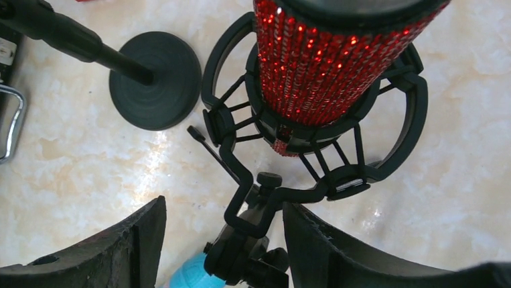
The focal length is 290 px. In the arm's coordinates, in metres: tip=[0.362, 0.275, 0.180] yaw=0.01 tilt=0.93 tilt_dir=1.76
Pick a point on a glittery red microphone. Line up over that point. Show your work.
Glittery red microphone: at (331, 43)
Spot straight below the gripper: (261, 189)
Offset right in the picture ≈ 0.043 m
Offset up in the picture ≈ 0.040 m
Picture right, in the arm's axes = (cos(yaw), sin(yaw)) = (cos(0.01), sin(0.01)) = (1.000, 0.010)
Picture up, in the arm's axes = (-sin(yaw), cos(yaw)) = (-0.010, 1.000)
Move = offset right × picture right + offset up × picture up = 0.043 × (1.000, 0.010) + 0.040 × (-0.010, 1.000) = (0.043, 0.040) m
Goal = tip + move = (0.362, 0.275) + (0.043, 0.040) = (0.405, 0.315) m
Length of the move = √(0.043² + 0.040²) = 0.059 m
Lined up already (within 0.02 m)? 0.059 ≥ 0.02, so no
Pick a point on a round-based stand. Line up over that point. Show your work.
Round-based stand: at (153, 105)
Spot straight below the gripper: (261, 189)
Offset right in the picture ≈ -0.116 m
Offset up in the picture ≈ 0.090 m
Picture right, in the arm's axes = (cos(yaw), sin(yaw)) = (cos(0.01), sin(0.01)) = (1.000, 0.010)
Picture up, in the arm's axes = (-sin(yaw), cos(yaw)) = (-0.010, 1.000)
Move = offset right × picture right + offset up × picture up = -0.116 × (1.000, 0.010) + 0.090 × (-0.010, 1.000) = (-0.117, 0.089) m
Goal = tip + move = (0.362, 0.275) + (-0.117, 0.089) = (0.245, 0.364) m
Length of the move = √((-0.117)² + 0.089²) = 0.147 m
Lined up already (within 0.02 m)? 0.147 ≥ 0.02, so no
